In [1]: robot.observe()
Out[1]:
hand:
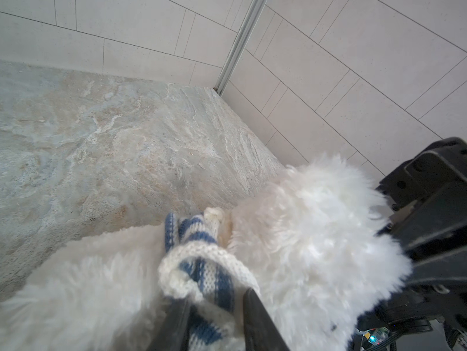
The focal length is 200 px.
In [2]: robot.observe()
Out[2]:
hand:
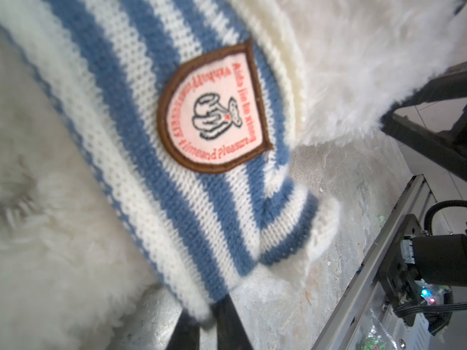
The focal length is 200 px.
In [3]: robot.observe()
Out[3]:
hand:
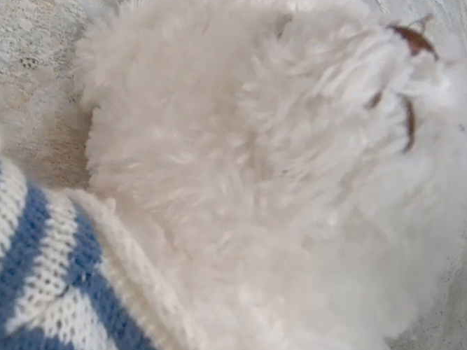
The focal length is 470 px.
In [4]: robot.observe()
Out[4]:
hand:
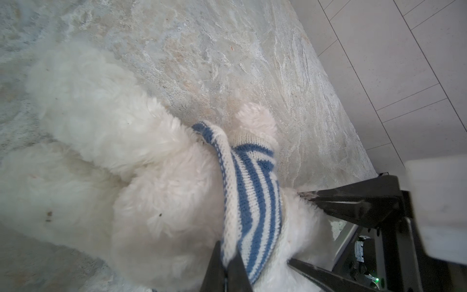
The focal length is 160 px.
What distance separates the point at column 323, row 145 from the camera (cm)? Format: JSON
{"result_cm": 38.8}

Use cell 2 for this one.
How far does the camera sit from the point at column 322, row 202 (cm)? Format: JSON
{"result_cm": 8.5}

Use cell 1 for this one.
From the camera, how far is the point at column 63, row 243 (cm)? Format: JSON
{"result_cm": 23.2}

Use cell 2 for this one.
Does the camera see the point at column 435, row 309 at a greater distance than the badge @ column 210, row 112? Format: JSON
{"result": true}

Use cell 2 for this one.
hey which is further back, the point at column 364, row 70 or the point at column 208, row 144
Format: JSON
{"result": "point at column 364, row 70"}

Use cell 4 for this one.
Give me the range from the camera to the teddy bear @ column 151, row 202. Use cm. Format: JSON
{"result_cm": 9.9}

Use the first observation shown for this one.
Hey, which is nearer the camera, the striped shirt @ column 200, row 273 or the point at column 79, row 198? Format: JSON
{"result": "striped shirt @ column 200, row 273"}

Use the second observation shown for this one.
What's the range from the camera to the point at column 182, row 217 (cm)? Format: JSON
{"result_cm": 6.5}

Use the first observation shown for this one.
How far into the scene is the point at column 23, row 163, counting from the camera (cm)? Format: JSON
{"result_cm": 26.8}

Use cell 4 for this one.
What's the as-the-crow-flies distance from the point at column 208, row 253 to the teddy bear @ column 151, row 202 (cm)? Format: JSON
{"result_cm": 4.5}

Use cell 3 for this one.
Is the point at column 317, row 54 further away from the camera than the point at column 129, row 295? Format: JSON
{"result": true}

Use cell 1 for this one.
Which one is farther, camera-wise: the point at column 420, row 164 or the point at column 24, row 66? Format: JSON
{"result": "point at column 24, row 66"}

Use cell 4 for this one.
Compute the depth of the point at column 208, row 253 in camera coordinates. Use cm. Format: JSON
{"result_cm": 9.9}

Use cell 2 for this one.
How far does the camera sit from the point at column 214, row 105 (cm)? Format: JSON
{"result_cm": 6.4}

